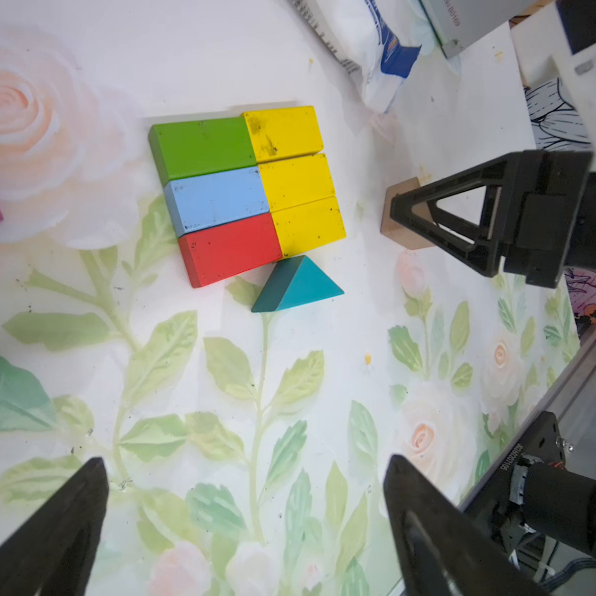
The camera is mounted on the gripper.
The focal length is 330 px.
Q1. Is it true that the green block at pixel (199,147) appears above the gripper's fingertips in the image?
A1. yes

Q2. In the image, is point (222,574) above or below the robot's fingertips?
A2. below

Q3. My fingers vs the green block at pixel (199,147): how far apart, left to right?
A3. left: 3.0 cm

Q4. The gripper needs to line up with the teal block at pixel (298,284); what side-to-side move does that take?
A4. right: 3.0 cm

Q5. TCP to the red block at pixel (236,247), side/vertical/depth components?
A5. left: 0.9 cm / up: 1.7 cm / forward: 13.1 cm

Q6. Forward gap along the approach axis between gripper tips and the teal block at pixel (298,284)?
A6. 12.4 cm

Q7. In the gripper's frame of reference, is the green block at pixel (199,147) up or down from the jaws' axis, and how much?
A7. up: 6.8 cm

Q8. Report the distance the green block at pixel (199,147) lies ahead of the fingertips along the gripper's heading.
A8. 15.1 cm

